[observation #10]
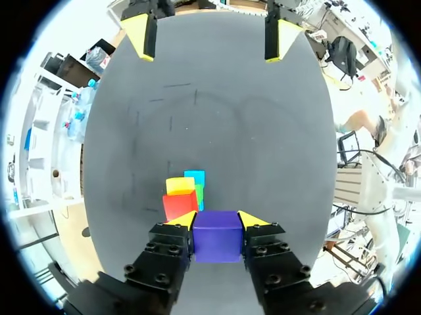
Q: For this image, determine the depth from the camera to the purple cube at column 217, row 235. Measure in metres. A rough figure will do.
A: 0.08 m, roughly.
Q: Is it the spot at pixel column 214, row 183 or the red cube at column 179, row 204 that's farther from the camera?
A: I'd go with the spot at pixel column 214, row 183.
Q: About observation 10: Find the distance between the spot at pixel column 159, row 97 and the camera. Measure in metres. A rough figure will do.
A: 0.26 m from the camera.
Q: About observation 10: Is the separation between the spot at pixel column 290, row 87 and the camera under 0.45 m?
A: Yep
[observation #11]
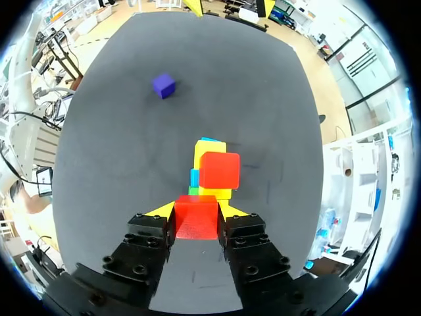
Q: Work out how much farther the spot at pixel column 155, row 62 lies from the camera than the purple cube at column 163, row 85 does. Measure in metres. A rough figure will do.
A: 0.04 m farther.
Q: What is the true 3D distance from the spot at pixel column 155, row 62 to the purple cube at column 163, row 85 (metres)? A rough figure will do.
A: 0.10 m
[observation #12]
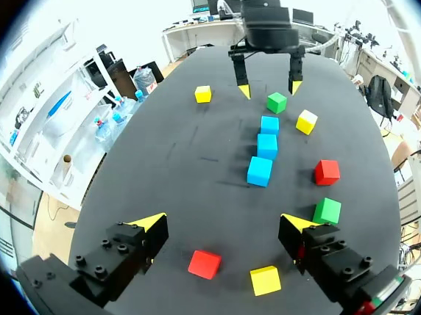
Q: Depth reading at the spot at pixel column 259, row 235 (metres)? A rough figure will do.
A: It's about 0.18 m away.
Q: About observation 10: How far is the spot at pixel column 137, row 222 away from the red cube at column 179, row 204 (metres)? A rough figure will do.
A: Best guess: 0.21 m.
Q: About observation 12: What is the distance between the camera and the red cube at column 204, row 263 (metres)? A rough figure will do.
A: I'd estimate 0.15 m.
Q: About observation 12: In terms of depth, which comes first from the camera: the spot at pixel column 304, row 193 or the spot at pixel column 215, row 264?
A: The spot at pixel column 215, row 264, by the look of it.
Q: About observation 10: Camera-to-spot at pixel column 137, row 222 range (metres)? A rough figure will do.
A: 0.25 m from the camera.
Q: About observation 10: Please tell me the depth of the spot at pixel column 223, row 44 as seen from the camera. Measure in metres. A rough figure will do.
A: The depth is 0.26 m.
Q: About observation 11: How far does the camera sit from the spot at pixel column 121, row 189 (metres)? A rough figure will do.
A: Approximately 0.20 m.
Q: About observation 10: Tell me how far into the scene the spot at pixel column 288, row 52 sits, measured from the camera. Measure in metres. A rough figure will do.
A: It's about 0.26 m away.
